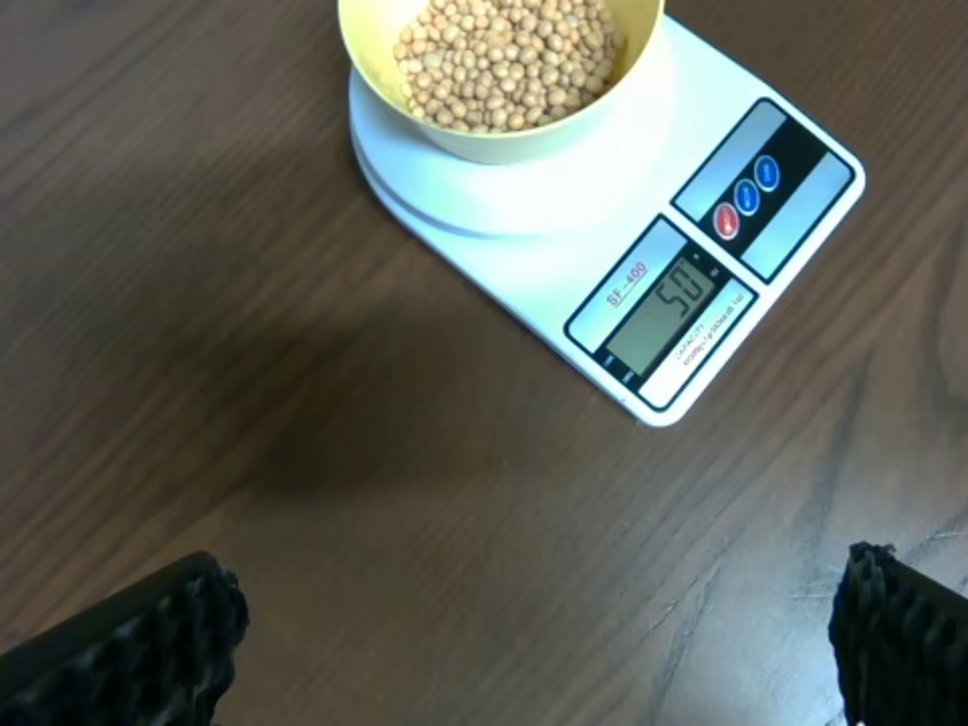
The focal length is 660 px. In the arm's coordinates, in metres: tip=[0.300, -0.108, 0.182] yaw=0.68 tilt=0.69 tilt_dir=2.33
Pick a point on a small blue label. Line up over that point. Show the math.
Small blue label: pixel (767, 168)
Going straight down, the gripper lands at: (565, 544)
Offset right in the picture ≈ 0.089 m
Offset up in the picture ≈ 0.159 m
Picture right, in the arm's axes = (cos(yaw), sin(yaw)) = (cos(0.68), sin(0.68)) = (0.778, 0.629)
Picture up, in the arm's axes = (-sin(yaw), cos(yaw)) = (-0.629, 0.778)
Move = offset right * picture right + offset up * picture up = 0.089 * (0.778, 0.629) + 0.159 * (-0.629, 0.778) = (-0.031, 0.180) m
Goal = tip + move = (0.300, -0.108) + (-0.031, 0.180) = (0.269, 0.072) m
Distance to move = sqrt((-0.031)^2 + 0.180^2) = 0.183 m
Already lined up (within 0.02 m)? 0.183 >= 0.02, so no
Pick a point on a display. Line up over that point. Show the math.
Display: pixel (682, 291)
Going straight down, the gripper lands at: (565, 544)
Offset right in the picture ≈ 0.049 m
Offset up in the picture ≈ 0.104 m
Picture right, in the arm's axes = (cos(yaw), sin(yaw)) = (cos(0.68), sin(0.68)) = (0.778, 0.629)
Picture up, in the arm's axes = (-sin(yaw), cos(yaw)) = (-0.629, 0.778)
Move = offset right * picture right + offset up * picture up = 0.049 * (0.778, 0.629) + 0.104 * (-0.629, 0.778) = (-0.027, 0.112) m
Goal = tip + move = (0.300, -0.108) + (-0.027, 0.112) = (0.273, 0.004) m
Distance to move = sqrt((-0.027)^2 + 0.112^2) = 0.115 m
Already lined up (within 0.02 m)? 0.115 >= 0.02, so no
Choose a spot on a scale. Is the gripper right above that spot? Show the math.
Scale: pixel (638, 240)
Going straight down, the gripper lands at: (565, 544)
Offset right in the picture ≈ 0.032 m
Offset up in the picture ≈ 0.125 m
Picture right, in the arm's axes = (cos(yaw), sin(yaw)) = (cos(0.68), sin(0.68)) = (0.778, 0.629)
Picture up, in the arm's axes = (-sin(yaw), cos(yaw)) = (-0.629, 0.778)
Move = offset right * picture right + offset up * picture up = 0.032 * (0.778, 0.629) + 0.125 * (-0.629, 0.778) = (-0.054, 0.117) m
Goal = tip + move = (0.300, -0.108) + (-0.054, 0.117) = (0.246, 0.009) m
Distance to move = sqrt((-0.054)^2 + 0.117^2) = 0.129 m
Lined up (within 0.02 m)? 0.129 >= 0.02, so no
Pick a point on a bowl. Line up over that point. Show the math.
Bowl: pixel (517, 142)
Going straight down, the gripper lands at: (565, 544)
Offset right in the picture ≈ -0.016 m
Offset up in the picture ≈ 0.140 m
Picture right, in the arm's axes = (cos(yaw), sin(yaw)) = (cos(0.68), sin(0.68)) = (0.778, 0.629)
Picture up, in the arm's axes = (-sin(yaw), cos(yaw)) = (-0.629, 0.778)
Move = offset right * picture right + offset up * picture up = -0.016 * (0.778, 0.629) + 0.140 * (-0.629, 0.778) = (-0.101, 0.099) m
Goal = tip + move = (0.300, -0.108) + (-0.101, 0.099) = (0.199, -0.009) m
Distance to move = sqrt((-0.101)^2 + 0.099^2) = 0.141 m
Already lined up (within 0.02 m)? 0.141 >= 0.02, so no
